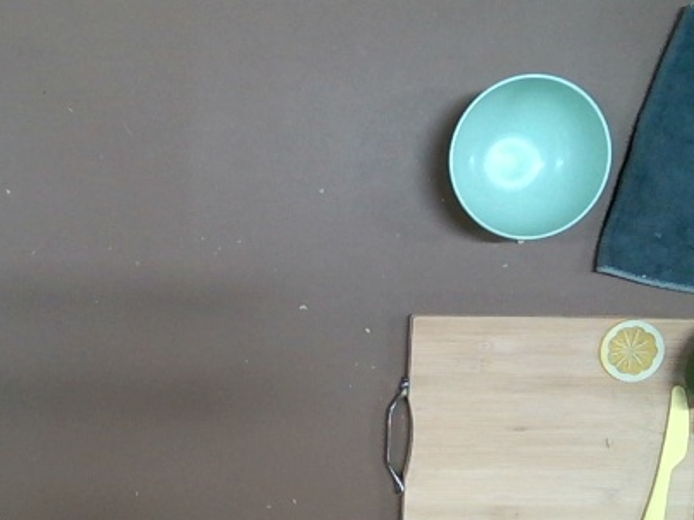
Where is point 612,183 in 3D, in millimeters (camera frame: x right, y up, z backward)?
(238, 68, -634)

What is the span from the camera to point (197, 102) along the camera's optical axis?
0.60 meters

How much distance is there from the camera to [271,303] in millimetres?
619

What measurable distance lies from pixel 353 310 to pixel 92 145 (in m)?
0.28

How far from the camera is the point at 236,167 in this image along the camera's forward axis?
607mm

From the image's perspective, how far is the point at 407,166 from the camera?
2.029ft

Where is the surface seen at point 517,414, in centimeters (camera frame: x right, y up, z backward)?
(15.9, -14.5, -63.2)

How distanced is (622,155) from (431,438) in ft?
1.01

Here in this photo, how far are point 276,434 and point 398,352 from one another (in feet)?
0.47

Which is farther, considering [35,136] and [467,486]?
[467,486]

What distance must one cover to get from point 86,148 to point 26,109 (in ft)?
0.21

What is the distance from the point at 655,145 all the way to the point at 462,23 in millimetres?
203

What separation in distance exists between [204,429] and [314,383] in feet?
0.38

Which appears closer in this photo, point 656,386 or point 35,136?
point 35,136

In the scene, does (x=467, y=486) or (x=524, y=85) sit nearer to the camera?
(x=524, y=85)

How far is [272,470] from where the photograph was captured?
631 mm

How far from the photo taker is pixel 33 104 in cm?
58.9

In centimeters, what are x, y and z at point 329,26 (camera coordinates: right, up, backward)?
(-1.7, 20.3, -60.4)

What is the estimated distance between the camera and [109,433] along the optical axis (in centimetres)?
61.7

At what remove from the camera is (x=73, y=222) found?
59.9cm

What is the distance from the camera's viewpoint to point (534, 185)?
2.013 ft
